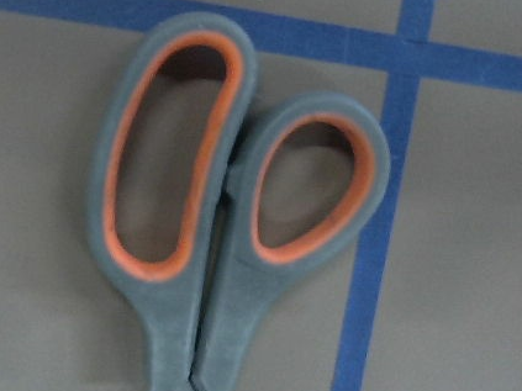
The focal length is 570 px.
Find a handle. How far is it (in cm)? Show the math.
Location: (162, 289)
Edge pixels: (89, 187), (212, 215)
Apparent span = sqrt((212 - 89)^2 + (215 - 187)^2) = 126 px
True span: about 3.3 cm
Distance from the camera = focal length * true span / apparent span = 570 * 3.3 / 126 = 14.9 cm
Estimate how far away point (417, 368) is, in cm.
17.9
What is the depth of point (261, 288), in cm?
15.4
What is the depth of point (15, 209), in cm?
15.0
